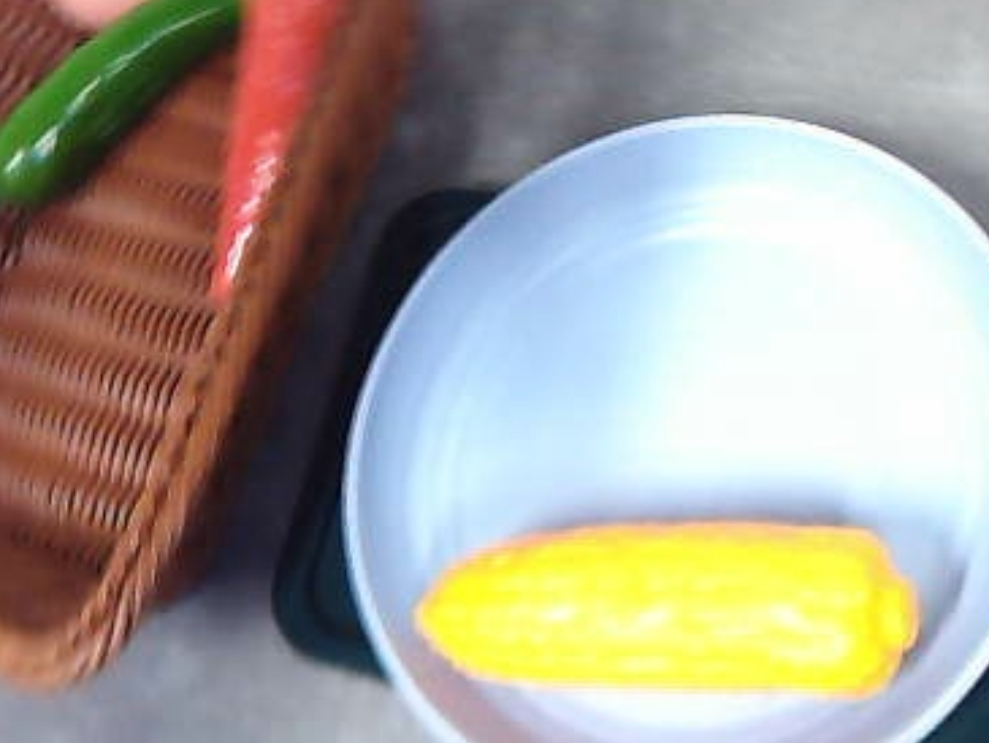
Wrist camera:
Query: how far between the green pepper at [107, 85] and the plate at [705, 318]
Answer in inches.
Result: Approximately 9.0 inches.
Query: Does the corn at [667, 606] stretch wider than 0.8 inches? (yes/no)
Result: Yes.
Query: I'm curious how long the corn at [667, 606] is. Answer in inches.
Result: around 5.2 inches
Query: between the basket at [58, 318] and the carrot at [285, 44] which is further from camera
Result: It's the basket.
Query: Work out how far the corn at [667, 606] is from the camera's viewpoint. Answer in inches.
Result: The camera is 11.8 inches from the corn at [667, 606].
